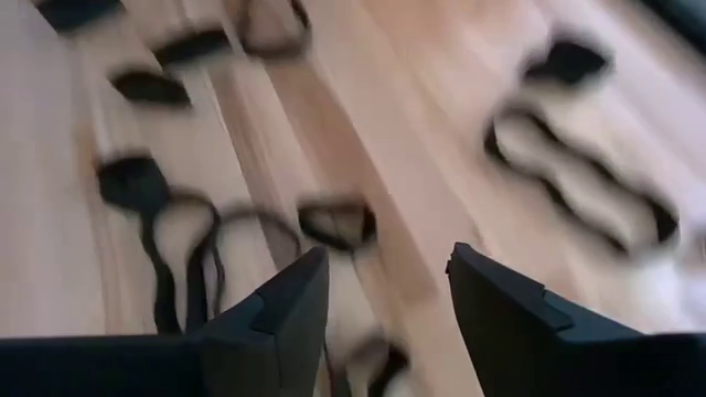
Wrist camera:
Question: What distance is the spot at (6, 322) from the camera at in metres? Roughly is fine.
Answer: 0.20 m

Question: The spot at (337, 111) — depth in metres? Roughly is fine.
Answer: 0.28 m

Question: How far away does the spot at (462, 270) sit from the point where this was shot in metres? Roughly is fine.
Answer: 0.09 m

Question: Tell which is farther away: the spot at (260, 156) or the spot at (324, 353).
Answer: the spot at (260, 156)

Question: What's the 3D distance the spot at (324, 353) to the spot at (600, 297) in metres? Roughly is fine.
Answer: 0.17 m

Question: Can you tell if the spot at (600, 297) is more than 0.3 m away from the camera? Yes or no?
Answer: no

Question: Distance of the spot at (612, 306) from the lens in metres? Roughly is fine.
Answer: 0.22 m

